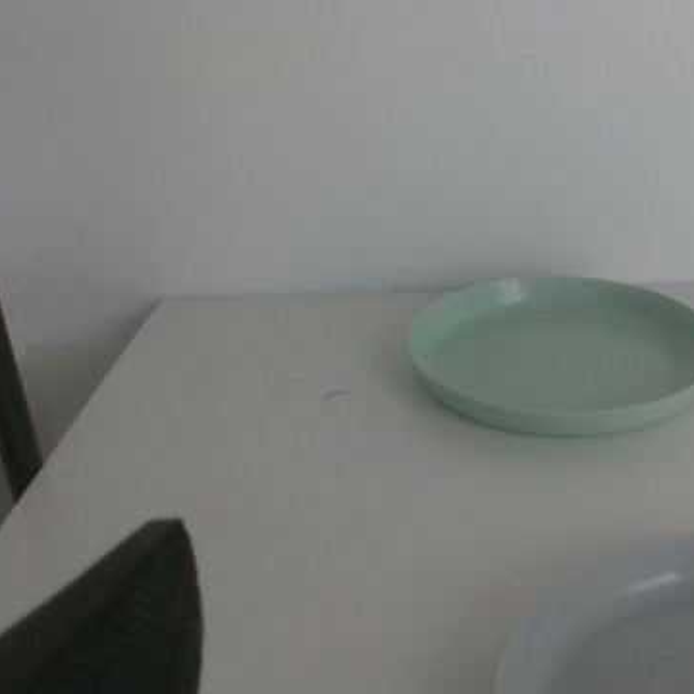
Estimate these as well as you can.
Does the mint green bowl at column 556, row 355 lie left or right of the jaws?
right
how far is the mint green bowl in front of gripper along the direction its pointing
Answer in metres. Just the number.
0.41
